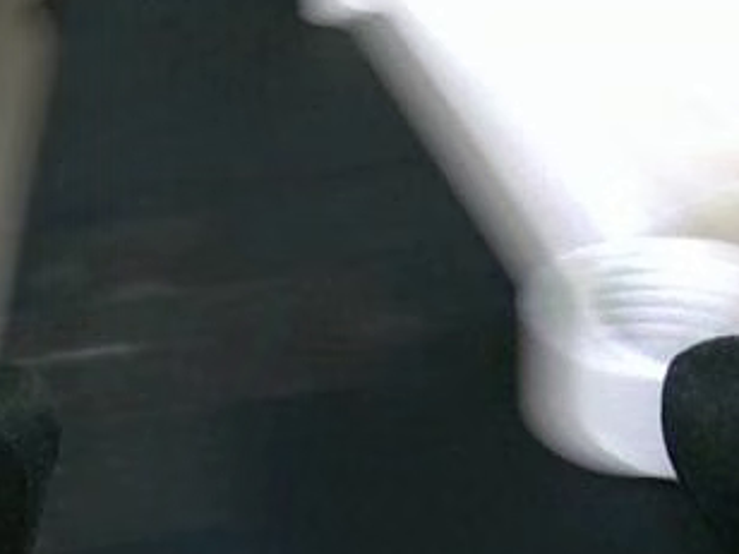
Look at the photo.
Input: Need depth of point column 382, row 478 from the camera.
Output: about 26.3 cm
Input: Need the farther of point column 305, row 130 and point column 517, row 425 from the camera.
Output: point column 305, row 130
Input: Determine whether point column 39, row 432 is positioned at a distance of less than 3.8 cm from the camera. Return a boolean.
Output: false
Input: please estimate depth for point column 46, row 111
Output: about 45.8 cm
Input: Is it the case that point column 605, row 442 lies farther from the camera than point column 452, row 121? Return a boolean.
Output: false
